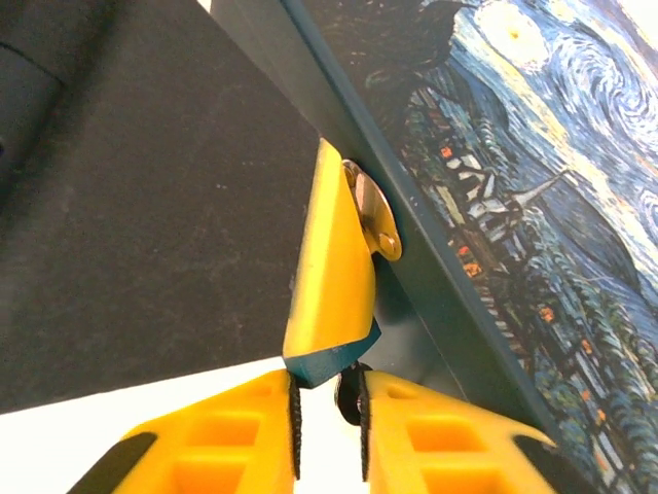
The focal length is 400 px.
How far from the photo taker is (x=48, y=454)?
0.146 m

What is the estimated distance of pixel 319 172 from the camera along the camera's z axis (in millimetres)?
62

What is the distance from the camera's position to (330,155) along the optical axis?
65 mm

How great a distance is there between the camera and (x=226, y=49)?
57 millimetres

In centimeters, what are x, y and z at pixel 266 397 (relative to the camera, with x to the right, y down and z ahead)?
(-1.1, 2.9, 7.7)

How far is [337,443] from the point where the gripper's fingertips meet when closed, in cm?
7.9

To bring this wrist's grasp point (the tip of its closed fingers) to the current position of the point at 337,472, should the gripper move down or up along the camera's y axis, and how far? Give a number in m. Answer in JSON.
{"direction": "down", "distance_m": 0.055}

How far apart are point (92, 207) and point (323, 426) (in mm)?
144

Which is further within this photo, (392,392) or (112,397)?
(112,397)

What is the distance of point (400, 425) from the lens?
6.7cm

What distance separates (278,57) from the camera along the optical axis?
9.3cm

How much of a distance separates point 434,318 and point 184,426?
0.165ft

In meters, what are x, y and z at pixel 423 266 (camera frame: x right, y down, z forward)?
(0.019, 0.004, 0.077)

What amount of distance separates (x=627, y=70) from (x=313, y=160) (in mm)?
122

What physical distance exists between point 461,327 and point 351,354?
23mm

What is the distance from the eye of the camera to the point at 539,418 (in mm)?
69

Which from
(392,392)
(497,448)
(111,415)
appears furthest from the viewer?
(111,415)

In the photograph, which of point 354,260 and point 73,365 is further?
point 354,260

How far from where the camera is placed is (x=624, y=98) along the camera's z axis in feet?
0.400

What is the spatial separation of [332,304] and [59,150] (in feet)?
0.131

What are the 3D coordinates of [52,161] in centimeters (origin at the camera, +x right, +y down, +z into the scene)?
(-2.8, -0.9, 4.1)

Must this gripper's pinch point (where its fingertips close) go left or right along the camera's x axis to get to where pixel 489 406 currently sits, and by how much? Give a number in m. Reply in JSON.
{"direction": "right", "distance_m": 0.030}

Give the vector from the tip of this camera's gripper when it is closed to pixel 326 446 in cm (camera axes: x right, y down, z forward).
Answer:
(-0.1, 4.5, 6.5)

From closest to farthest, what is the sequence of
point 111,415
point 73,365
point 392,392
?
point 73,365 → point 392,392 → point 111,415

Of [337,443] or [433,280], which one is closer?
[433,280]

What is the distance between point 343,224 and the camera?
0.215 feet
